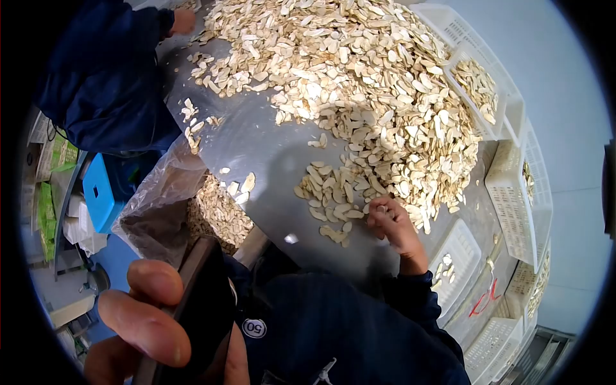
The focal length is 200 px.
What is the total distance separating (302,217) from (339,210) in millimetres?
80

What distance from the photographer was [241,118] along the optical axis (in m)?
0.409

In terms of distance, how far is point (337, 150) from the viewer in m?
0.438

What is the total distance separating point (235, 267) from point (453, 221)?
592 millimetres

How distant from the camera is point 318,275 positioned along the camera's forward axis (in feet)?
0.977

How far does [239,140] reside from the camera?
406mm

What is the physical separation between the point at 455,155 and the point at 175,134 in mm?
779

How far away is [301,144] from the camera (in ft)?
1.398

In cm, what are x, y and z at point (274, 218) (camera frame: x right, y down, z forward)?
(-9.3, 5.9, 40.1)

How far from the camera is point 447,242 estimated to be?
0.471 m

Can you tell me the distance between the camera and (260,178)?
40.4 centimetres

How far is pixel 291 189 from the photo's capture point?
411 mm

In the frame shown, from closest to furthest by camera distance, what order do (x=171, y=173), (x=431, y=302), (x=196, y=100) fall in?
1. (x=431, y=302)
2. (x=196, y=100)
3. (x=171, y=173)

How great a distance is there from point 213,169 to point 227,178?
1.67 inches

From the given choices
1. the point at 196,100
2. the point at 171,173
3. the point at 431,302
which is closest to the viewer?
the point at 431,302

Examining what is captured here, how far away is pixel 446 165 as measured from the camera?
1.220 feet

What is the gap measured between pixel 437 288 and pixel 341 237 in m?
0.366

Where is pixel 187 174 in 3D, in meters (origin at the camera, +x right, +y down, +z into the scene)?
(-0.501, -0.060, 0.629)

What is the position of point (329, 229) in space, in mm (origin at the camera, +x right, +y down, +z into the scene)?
(23, 85, 417)

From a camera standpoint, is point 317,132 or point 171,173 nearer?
point 317,132

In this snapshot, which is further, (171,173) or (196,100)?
(171,173)

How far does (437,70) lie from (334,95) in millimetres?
240

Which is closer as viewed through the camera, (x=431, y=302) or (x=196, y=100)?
(x=431, y=302)
